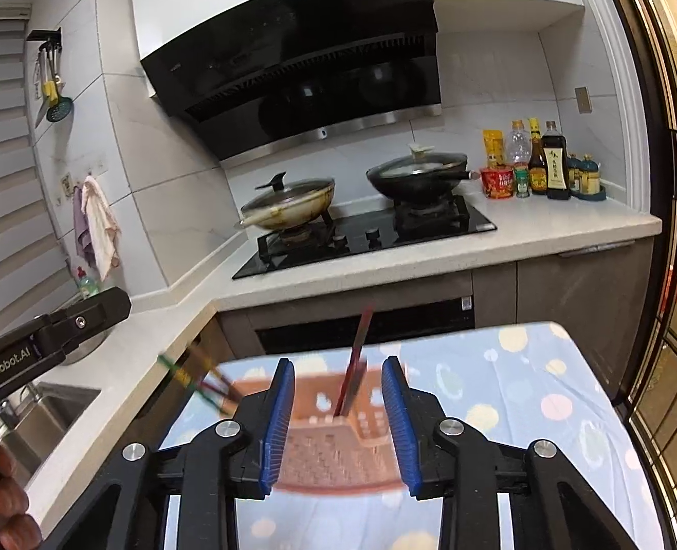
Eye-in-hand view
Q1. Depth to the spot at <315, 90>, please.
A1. Approximately 37.8 inches

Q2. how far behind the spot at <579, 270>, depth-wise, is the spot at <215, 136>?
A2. Approximately 16.6 inches

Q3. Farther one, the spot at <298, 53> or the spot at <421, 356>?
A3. The spot at <298, 53>

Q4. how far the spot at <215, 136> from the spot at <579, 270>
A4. Approximately 50.5 inches

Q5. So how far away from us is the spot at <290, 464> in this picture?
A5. Approximately 11.5 inches

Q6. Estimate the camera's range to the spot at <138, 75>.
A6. Approximately 28.9 inches

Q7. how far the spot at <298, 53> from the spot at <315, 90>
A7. Approximately 8.2 inches

